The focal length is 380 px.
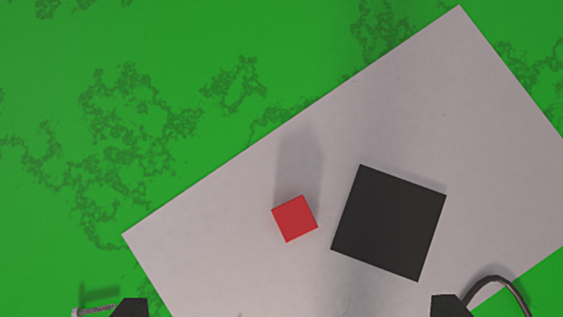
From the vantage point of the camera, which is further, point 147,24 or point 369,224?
point 147,24

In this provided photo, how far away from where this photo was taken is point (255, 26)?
1.196 ft

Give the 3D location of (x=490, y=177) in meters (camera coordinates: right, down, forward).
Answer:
(0.192, 0.017, 0.345)

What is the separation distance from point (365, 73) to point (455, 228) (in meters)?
0.17

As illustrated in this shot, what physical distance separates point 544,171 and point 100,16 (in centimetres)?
44.6

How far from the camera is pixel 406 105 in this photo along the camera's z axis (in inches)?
13.88

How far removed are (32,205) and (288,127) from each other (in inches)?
10.01

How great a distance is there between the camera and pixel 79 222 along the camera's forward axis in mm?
353

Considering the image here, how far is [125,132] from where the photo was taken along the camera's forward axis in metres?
0.36

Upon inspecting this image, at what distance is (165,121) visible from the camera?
14.12 inches

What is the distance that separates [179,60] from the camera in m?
0.36

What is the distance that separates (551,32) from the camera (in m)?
0.36

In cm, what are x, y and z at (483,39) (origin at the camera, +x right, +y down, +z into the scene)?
(19.2, -11.3, 35.6)

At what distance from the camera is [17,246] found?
0.35 m

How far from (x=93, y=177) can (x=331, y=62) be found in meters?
0.25
